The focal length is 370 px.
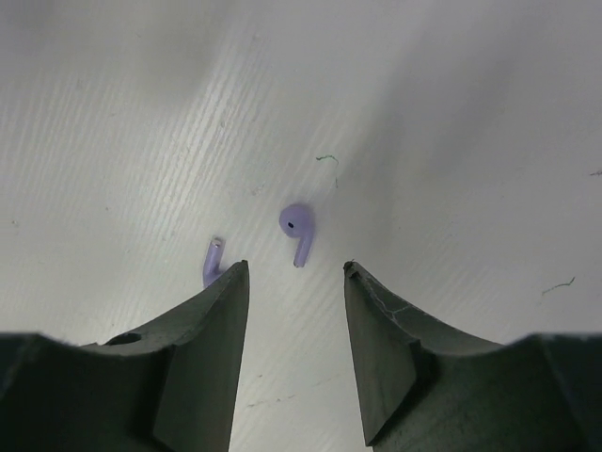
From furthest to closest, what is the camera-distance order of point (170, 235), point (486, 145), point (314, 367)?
point (314, 367)
point (170, 235)
point (486, 145)

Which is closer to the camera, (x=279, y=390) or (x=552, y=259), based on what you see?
(x=552, y=259)

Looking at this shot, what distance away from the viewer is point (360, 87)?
0.163 m

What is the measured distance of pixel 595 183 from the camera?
0.550 ft

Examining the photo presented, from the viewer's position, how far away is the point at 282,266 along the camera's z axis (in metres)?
0.196

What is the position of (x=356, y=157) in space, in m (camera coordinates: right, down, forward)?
(0.026, -0.033, 0.174)

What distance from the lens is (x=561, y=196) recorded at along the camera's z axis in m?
0.171

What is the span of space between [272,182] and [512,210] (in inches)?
4.60

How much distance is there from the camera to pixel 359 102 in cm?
16.6

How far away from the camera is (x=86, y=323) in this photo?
22.0 centimetres

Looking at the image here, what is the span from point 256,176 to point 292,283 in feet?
0.200

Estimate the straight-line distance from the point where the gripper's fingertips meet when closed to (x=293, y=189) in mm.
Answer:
48

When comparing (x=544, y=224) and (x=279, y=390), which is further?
(x=279, y=390)

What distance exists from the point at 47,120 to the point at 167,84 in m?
0.066

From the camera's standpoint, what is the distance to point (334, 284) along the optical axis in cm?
19.7

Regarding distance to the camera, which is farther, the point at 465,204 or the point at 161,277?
the point at 161,277

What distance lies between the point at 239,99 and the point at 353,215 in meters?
0.077

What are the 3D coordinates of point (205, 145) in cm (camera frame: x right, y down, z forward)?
(-4.6, -4.0, 17.8)

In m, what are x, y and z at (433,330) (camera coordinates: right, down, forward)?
(0.029, 0.022, 0.079)

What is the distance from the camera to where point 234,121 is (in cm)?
17.3

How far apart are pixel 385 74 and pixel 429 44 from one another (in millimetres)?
21

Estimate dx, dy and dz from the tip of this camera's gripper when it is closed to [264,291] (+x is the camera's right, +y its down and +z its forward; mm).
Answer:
(-18, 18, 52)

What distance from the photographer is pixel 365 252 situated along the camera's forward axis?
0.621 feet

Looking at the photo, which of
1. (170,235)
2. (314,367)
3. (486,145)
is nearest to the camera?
(486,145)

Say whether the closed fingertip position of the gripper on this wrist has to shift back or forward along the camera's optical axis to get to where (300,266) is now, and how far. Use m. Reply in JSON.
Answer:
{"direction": "forward", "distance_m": 0.041}

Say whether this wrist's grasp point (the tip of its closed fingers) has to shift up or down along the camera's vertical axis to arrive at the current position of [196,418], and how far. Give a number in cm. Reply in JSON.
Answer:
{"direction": "down", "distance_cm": 2.2}

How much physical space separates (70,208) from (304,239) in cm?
12.7
